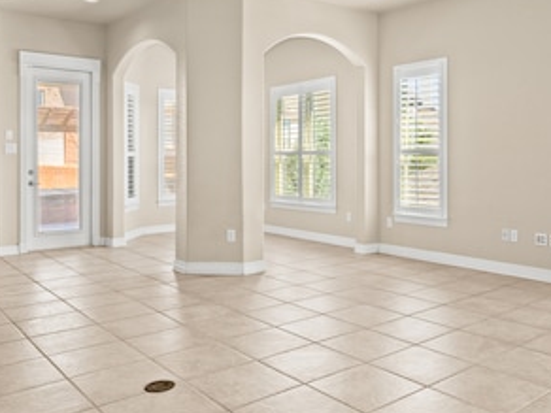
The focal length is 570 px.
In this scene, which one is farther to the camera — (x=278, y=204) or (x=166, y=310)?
(x=278, y=204)

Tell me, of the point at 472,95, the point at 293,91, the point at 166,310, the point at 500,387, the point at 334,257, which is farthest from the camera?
the point at 293,91

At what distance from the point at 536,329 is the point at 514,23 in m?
3.16

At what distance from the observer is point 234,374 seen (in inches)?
135

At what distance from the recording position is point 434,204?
6.60m

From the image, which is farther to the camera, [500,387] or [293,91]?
[293,91]

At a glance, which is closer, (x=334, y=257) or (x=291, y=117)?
(x=334, y=257)

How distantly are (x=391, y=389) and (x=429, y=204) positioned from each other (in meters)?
3.87

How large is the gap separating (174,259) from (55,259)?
1.46 m

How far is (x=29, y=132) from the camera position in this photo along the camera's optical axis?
7794 millimetres

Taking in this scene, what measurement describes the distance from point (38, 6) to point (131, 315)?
179 inches

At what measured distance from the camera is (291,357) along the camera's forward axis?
12.1 feet

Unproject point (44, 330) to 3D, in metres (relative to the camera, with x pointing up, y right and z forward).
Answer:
(-0.88, -1.64, 4.42)

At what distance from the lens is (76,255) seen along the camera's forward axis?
7.61 m

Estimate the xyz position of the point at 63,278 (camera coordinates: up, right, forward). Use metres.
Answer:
(-0.72, -2.16, 6.26)

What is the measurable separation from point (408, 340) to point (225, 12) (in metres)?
3.91

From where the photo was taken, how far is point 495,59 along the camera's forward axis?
5.72 meters

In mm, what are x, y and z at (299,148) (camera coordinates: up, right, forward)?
(899, 378, 8670)

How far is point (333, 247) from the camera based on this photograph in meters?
7.88

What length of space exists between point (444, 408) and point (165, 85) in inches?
305

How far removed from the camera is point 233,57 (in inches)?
238

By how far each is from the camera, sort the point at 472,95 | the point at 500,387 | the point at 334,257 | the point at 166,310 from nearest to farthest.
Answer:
the point at 500,387
the point at 166,310
the point at 472,95
the point at 334,257

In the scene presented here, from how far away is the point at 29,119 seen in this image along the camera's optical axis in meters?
7.77
